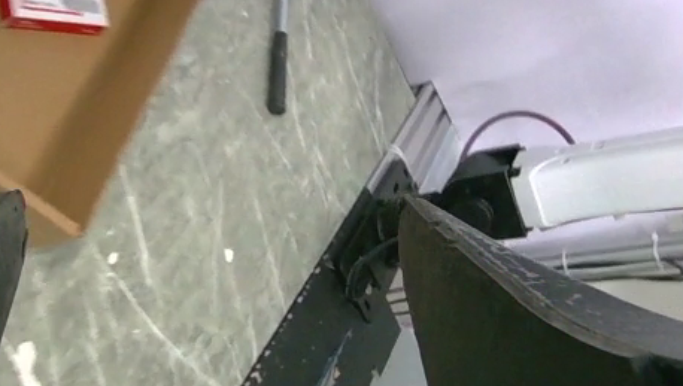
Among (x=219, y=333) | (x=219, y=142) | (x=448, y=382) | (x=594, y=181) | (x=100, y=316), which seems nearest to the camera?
(x=448, y=382)

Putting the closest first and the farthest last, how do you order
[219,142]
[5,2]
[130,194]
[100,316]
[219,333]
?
1. [5,2]
2. [100,316]
3. [130,194]
4. [219,333]
5. [219,142]

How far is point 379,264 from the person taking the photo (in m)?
0.631

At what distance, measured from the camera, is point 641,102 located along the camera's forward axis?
0.809 m

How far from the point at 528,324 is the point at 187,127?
0.399 meters

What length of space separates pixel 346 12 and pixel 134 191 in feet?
1.317

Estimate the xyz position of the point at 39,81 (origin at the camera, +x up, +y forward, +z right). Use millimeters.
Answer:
(65, 354, -178)

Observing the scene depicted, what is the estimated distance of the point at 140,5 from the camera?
438mm

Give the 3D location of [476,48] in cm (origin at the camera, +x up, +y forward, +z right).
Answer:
(18.4, 83.8, 16.7)

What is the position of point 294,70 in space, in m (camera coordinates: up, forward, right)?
(0.115, 0.602, -0.045)

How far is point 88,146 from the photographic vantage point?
34.9 cm

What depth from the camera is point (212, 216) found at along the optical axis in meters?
0.466

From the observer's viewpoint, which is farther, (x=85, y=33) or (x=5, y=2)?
(x=85, y=33)

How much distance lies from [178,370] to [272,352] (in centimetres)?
9.6

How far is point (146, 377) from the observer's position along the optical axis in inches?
15.27

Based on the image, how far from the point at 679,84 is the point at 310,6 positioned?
43.4 cm

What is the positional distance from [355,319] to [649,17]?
1.560ft

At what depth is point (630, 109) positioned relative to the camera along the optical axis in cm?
82.0

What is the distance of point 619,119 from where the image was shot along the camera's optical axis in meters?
0.830

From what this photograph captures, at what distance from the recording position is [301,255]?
553 millimetres

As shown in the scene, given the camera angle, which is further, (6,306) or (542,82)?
(542,82)

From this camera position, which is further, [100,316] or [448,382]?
[100,316]

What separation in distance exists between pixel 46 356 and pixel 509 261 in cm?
29.9
